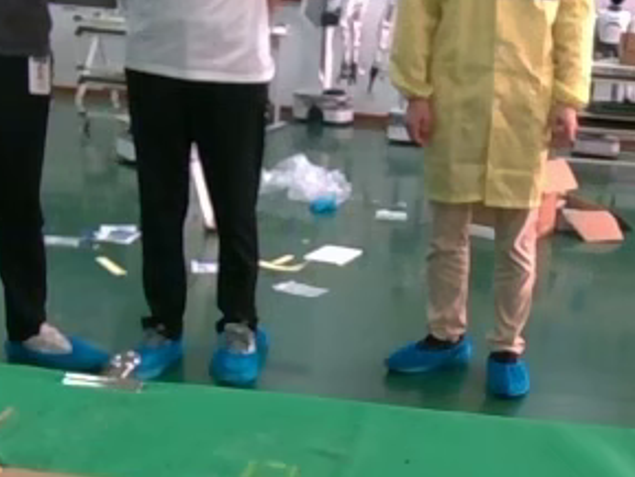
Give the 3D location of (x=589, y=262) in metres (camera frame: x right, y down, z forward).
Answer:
(1.247, 0.105, 3.838)

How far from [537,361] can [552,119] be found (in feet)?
2.824

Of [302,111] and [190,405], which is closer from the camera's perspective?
[190,405]

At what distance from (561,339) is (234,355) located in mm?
1155

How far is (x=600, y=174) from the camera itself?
573.2 cm

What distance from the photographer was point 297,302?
3.263m

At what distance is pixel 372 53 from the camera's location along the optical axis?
670.3 cm

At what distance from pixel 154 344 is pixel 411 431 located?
1.943 metres

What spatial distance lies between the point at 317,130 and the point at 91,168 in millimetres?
2048

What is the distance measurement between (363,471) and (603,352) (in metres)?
2.348

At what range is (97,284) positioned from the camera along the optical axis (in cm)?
338.1

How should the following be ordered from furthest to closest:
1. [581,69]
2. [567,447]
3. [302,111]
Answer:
[302,111] → [581,69] → [567,447]

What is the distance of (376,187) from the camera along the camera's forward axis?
5.280 metres

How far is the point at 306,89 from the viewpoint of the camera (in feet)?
22.445

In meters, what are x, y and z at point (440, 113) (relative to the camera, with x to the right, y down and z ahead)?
(0.332, -0.334, 2.332)

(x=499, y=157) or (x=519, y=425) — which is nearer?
(x=519, y=425)

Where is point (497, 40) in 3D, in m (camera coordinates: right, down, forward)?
(0.456, -0.498, 2.188)

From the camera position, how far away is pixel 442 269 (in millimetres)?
2580

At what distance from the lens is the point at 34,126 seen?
231.0 centimetres

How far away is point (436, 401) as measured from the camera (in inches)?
96.40

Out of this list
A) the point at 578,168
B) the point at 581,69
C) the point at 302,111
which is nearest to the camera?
the point at 581,69

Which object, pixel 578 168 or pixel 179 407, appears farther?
pixel 578 168

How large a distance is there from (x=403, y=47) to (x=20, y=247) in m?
1.147
